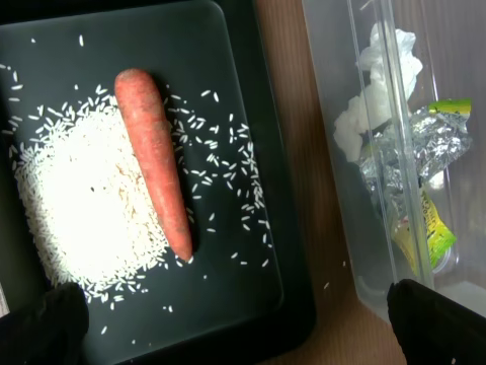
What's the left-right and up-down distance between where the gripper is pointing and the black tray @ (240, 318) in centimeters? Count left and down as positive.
(-0.5, +14.4)

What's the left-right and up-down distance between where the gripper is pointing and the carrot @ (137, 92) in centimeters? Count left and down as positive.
(+6.4, -3.1)

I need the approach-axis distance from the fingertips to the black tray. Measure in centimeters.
12.1

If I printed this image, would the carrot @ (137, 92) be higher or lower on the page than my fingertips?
higher

